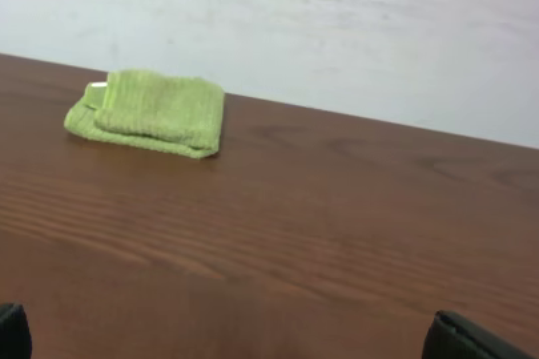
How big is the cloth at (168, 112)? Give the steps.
Actual span ≈ 15.9 cm
Opposite edges: (82, 97), (220, 122)
Span in pixels = sqrt((220 - 82)^2 + (122 - 97)^2) = 140 px
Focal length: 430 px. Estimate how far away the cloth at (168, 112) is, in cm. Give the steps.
Depth = focal length * actual span / span in pixels = 430 * 15.9 / 140 = 48.8 cm
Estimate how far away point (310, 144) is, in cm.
52.4
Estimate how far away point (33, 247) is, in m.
0.330
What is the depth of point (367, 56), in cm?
58.3
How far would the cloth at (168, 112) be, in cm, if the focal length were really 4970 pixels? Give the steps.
Depth = focal length * actual span / span in pixels = 4970 * 15.9 / 140 = 564.5 cm
